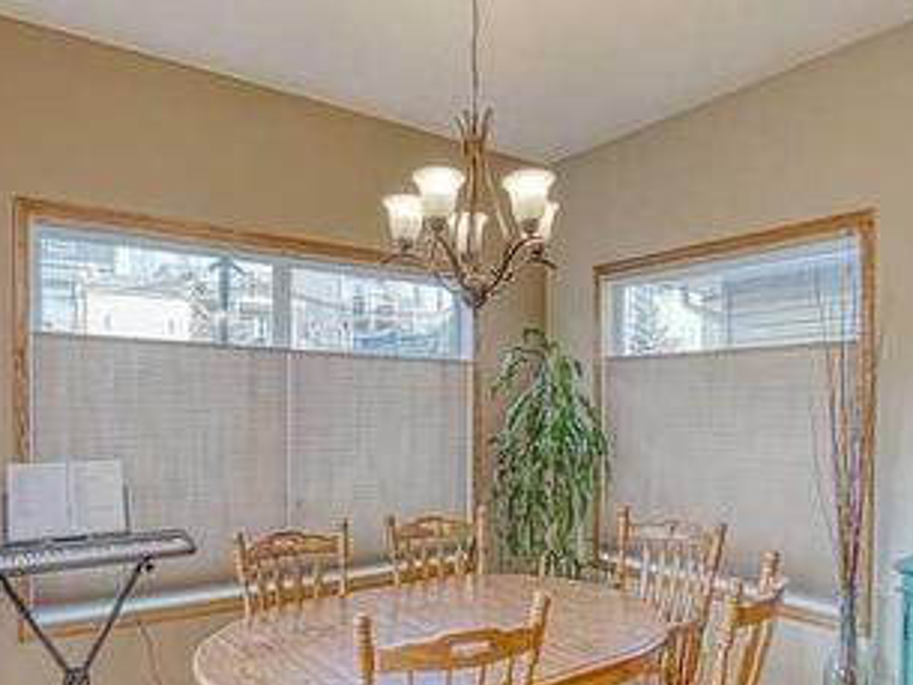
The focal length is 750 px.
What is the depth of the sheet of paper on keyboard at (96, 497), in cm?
298.8
